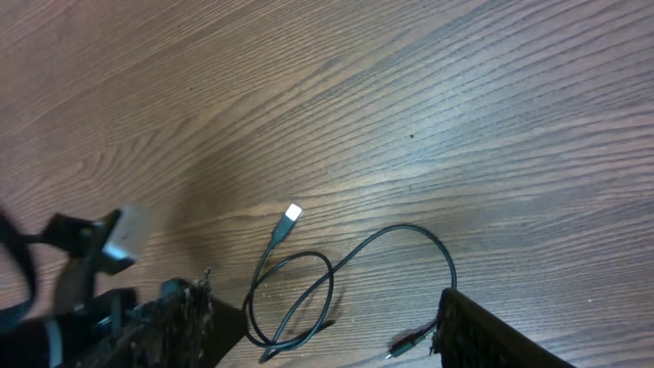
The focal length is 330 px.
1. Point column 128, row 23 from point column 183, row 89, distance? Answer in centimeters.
~13 centimeters
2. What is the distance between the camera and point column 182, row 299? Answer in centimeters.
~8 centimeters
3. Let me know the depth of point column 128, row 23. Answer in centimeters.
~41 centimeters
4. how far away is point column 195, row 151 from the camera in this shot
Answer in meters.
~0.38 meters
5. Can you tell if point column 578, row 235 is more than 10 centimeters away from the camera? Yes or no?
yes
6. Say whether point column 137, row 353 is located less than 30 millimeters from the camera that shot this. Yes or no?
no
